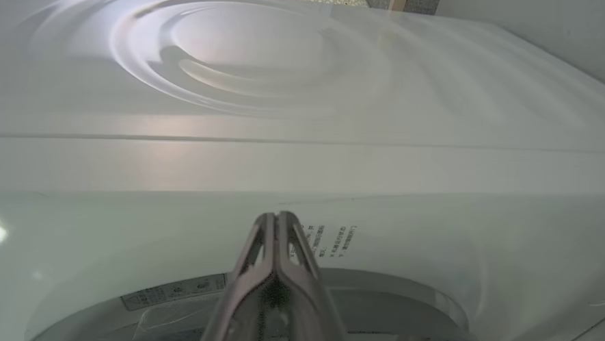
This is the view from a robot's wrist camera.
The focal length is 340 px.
Distance of pixel (378,1) from the lens in inches?
=> 36 inches
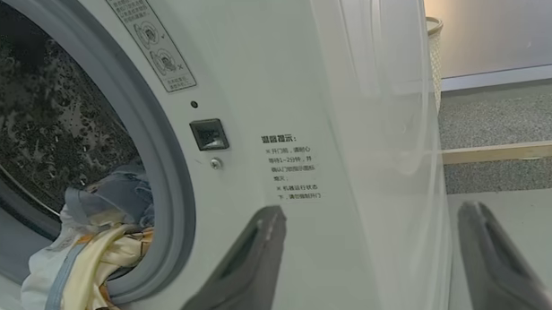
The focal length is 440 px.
Distance of pixel (132,12) from the lens in inches?
=> 11 inches
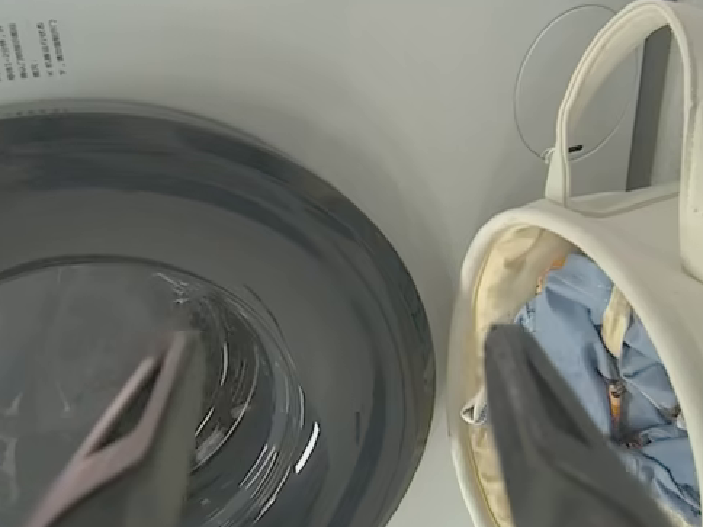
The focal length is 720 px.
Distance of pixel (558,180) from the lens in inches?
=> 17 inches
